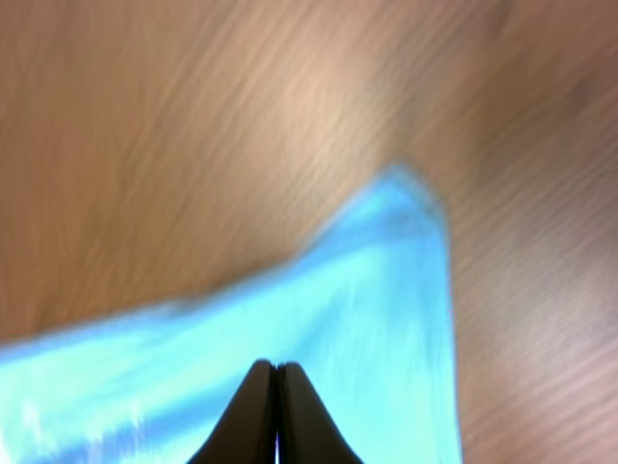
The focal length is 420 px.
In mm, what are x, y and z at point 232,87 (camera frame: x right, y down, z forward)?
(-44, -83, 235)

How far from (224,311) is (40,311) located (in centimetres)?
16.8

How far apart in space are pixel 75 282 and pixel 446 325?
0.27 m

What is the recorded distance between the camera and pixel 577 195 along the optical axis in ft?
0.73

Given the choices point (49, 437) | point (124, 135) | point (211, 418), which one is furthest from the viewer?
point (49, 437)

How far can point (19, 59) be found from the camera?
0.25 m

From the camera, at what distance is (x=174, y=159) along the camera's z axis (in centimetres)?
25.7

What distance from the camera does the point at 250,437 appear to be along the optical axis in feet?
0.20

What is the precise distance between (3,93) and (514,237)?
334 mm

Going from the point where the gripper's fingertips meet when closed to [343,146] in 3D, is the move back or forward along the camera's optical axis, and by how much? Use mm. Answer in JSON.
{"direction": "forward", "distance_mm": 140}

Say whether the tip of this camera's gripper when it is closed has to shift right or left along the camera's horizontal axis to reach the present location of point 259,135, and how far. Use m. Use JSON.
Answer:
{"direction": "left", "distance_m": 0.021}

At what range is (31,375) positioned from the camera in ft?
1.18

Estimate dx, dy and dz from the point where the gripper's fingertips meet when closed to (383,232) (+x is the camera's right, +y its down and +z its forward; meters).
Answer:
(0.050, -0.034, 0.154)

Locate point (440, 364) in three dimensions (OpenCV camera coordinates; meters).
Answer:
(0.083, 0.084, 0.271)

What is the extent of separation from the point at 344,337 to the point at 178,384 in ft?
0.48

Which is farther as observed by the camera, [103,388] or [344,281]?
[103,388]

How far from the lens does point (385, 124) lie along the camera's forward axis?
0.23m

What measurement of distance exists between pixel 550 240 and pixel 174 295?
238 millimetres

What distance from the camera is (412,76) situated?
21.6cm

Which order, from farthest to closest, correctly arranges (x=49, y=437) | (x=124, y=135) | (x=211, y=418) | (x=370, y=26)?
1. (x=49, y=437)
2. (x=211, y=418)
3. (x=124, y=135)
4. (x=370, y=26)

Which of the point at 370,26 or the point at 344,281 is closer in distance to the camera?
the point at 370,26

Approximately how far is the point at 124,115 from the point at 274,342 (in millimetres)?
180

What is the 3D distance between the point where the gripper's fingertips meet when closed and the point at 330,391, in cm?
21.8

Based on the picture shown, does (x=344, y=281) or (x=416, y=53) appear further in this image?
(x=344, y=281)

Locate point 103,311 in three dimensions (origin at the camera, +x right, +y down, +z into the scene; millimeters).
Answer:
(-161, 62, 314)

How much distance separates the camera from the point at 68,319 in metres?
0.33

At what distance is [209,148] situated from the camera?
25.0 cm
